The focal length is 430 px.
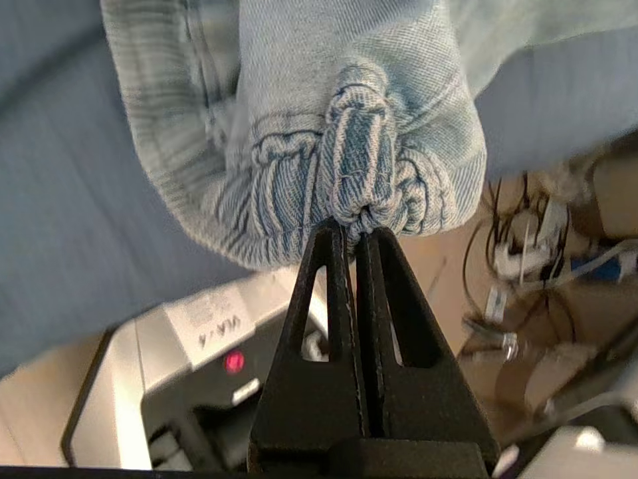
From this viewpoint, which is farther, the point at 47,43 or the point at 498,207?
the point at 498,207

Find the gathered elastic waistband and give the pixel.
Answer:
(358, 180)

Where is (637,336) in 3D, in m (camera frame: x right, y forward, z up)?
(0.241, 0.326, -0.074)

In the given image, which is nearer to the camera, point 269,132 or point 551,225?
point 269,132

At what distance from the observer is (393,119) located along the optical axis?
138 millimetres

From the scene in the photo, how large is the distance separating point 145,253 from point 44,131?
7.4cm

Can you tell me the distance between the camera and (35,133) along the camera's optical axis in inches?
7.74

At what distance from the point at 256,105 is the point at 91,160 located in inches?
4.20

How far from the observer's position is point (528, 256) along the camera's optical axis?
1188mm

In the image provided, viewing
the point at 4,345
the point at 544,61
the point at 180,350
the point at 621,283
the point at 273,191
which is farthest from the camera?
the point at 621,283

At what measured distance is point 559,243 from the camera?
125.7 cm

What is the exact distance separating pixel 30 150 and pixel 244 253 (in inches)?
4.83

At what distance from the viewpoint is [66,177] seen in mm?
204

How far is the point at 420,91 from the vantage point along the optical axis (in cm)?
14.6

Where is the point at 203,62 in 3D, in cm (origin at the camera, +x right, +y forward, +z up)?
(-5.3, 19.7, 8.1)

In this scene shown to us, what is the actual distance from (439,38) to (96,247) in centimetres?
18.1

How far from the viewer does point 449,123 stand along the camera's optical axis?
0.496ft

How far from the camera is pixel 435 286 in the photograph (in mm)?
1067
